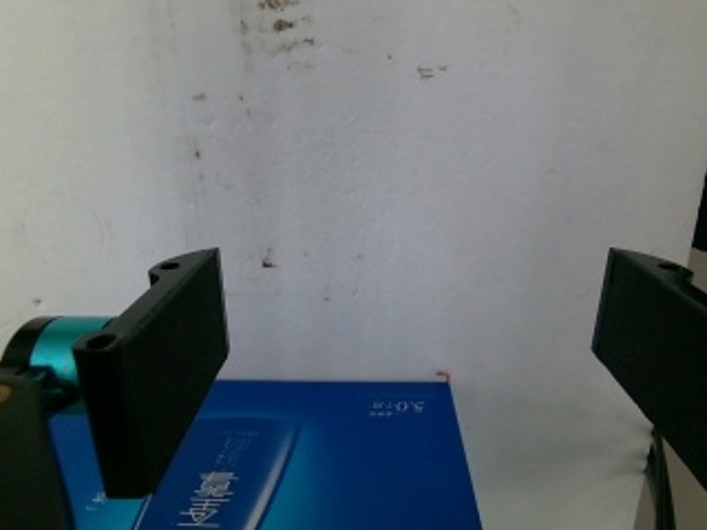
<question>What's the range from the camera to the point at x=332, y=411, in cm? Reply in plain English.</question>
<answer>Around 29.0 cm.</answer>
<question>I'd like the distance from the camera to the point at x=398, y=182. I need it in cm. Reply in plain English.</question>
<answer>The camera is 27.9 cm from the point at x=398, y=182.</answer>
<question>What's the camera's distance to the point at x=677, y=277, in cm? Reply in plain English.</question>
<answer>Roughly 8.3 cm.</answer>
